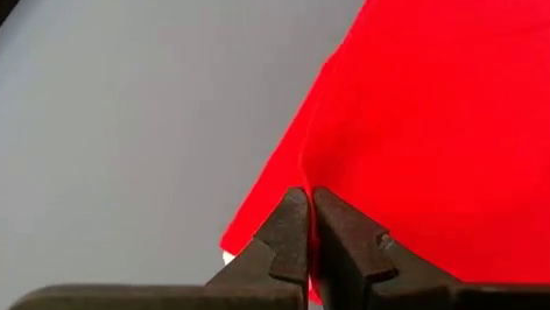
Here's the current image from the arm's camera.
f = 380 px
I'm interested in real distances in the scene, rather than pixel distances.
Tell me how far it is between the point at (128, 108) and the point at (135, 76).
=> About 23 mm.
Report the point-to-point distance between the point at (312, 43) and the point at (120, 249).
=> They're about 169 mm apart.
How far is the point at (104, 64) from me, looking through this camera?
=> 261 mm.
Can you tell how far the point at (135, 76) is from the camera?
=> Depth: 252 mm.
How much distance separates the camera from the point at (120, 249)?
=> Close to 228 mm.
